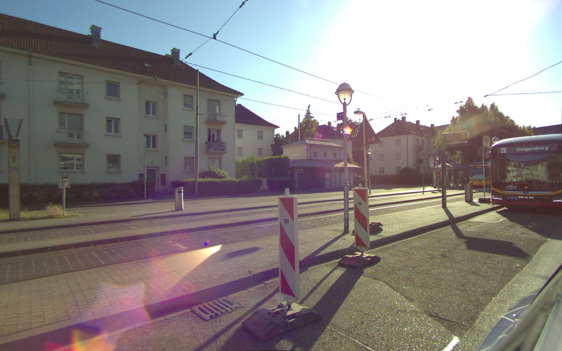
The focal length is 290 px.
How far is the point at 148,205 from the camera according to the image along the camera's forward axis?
16.5 metres

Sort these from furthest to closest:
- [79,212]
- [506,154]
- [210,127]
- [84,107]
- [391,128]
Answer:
[391,128], [210,127], [84,107], [79,212], [506,154]

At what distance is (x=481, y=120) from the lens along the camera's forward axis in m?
47.9

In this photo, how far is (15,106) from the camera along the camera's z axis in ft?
64.8

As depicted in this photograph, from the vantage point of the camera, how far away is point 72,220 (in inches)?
407

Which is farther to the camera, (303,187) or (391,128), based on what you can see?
(391,128)

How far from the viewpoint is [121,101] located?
78.9 feet

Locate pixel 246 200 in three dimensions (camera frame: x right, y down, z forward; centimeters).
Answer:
(-206, 182, 1949)

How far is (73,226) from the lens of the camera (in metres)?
9.80

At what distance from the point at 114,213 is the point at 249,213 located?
19.3 feet

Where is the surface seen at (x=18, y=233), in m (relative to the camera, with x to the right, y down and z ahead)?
(-7.75, 1.76, 8.71)

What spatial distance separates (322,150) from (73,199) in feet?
88.7

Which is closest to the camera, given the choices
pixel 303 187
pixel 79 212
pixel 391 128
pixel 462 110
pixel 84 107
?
pixel 79 212

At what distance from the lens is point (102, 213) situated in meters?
13.5

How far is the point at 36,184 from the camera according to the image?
56.9 feet

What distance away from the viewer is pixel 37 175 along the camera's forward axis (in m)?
20.4

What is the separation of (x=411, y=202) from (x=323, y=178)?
18372 mm

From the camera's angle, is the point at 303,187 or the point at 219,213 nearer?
the point at 219,213

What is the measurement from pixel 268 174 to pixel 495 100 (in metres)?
52.6

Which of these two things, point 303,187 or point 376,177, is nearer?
point 303,187

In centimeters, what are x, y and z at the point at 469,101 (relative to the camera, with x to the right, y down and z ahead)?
(3395, -1206, 5124)

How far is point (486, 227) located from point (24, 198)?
2243 centimetres

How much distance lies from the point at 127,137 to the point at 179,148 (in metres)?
4.50
